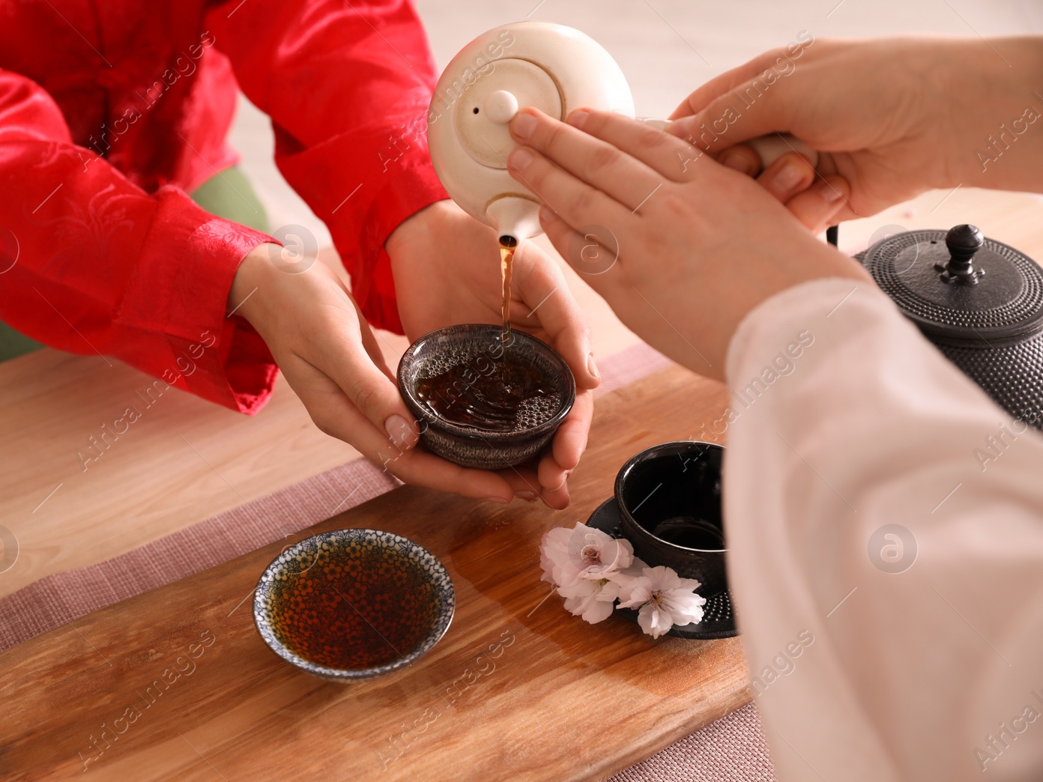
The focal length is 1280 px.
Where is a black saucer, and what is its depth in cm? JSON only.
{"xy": [712, 607], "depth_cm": 55.0}
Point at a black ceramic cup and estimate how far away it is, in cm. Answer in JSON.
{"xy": [676, 509], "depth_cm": 59.0}
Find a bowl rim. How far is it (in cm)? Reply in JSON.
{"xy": [353, 673], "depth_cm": 50.6}
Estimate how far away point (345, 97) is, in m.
0.75
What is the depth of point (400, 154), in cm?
71.9
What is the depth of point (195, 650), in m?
0.54
